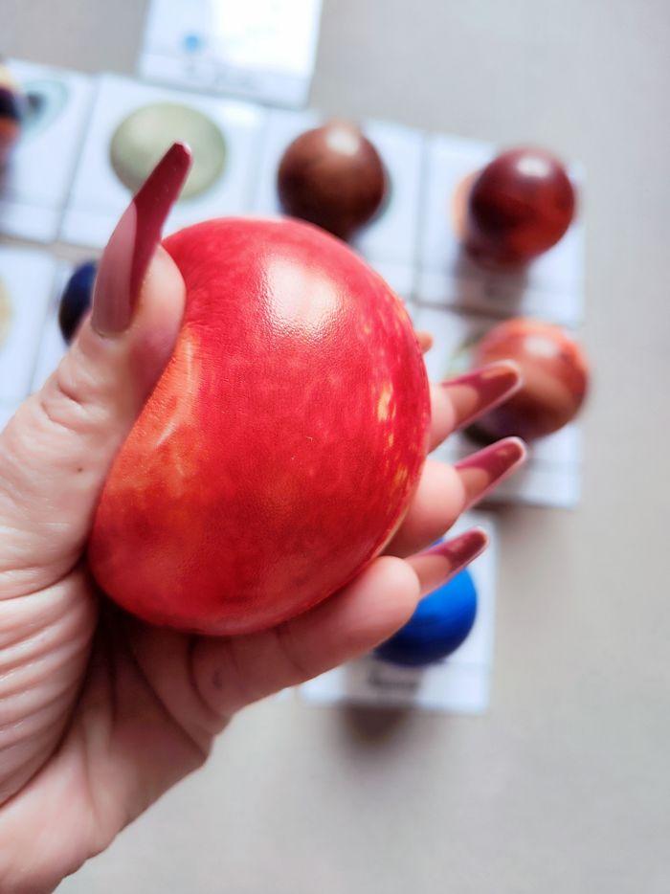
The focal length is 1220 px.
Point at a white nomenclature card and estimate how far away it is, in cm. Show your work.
Pixel: (545, 452)
Opposite edges: (420, 308), (566, 507)
Apparent size = √((566 − 420)² + (507 − 308)²) = 247 px
True size ≈ 7.1 cm
Distance from the camera = focal length × true size ÷ apparent size = 1220 × 7.1 ÷ 247 = 35.1 cm
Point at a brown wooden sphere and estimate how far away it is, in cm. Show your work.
Pixel: (332, 178)
Opposite edges: (310, 130), (355, 231)
Apparent size = √((355 − 310)² + (231 − 130)²) = 111 px
True size ≈ 3.0 cm
Distance from the camera = focal length × true size ÷ apparent size = 1220 × 3.0 ÷ 111 = 33.0 cm
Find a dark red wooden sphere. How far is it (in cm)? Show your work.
Pixel: (539, 377)
Opposite edges: (527, 438), (539, 322)
Apparent size = √((539 − 527)² + (438 − 322)²) = 117 px
True size ≈ 3.1 cm
Distance from the camera = focal length × true size ÷ apparent size = 1220 × 3.1 ÷ 117 = 32.3 cm
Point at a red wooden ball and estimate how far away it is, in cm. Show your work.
Pixel: (266, 434)
Opposite edges: (194, 629), (335, 241)
Apparent size = √((335 − 194)² + (629 − 241)²) = 413 px
True size ≈ 7.2 cm
Distance from the camera = focal length × true size ÷ apparent size = 1220 × 7.2 ÷ 413 = 21.3 cm
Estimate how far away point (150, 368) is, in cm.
21.3
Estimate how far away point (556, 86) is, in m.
0.392
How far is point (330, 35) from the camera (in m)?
0.380
